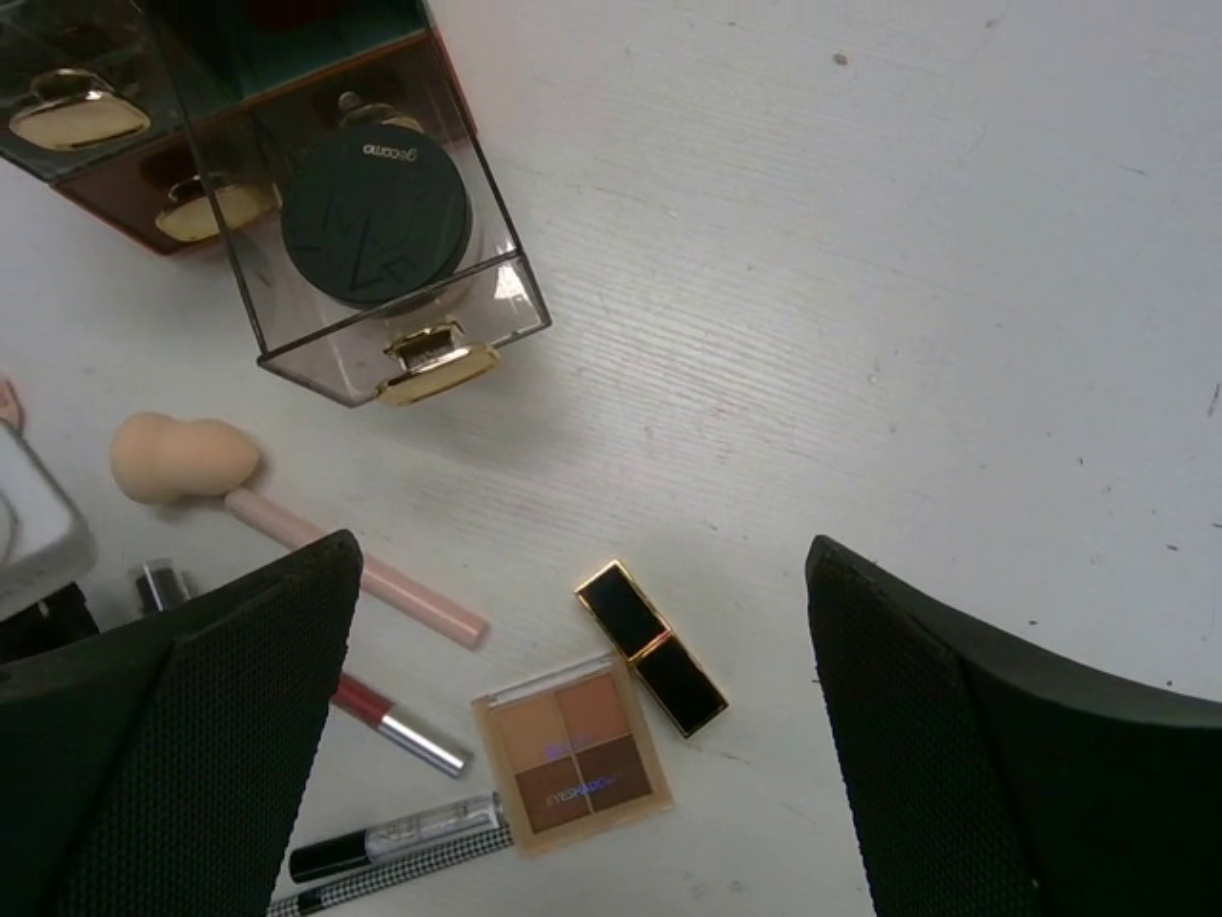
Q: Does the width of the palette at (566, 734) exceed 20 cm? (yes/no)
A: no
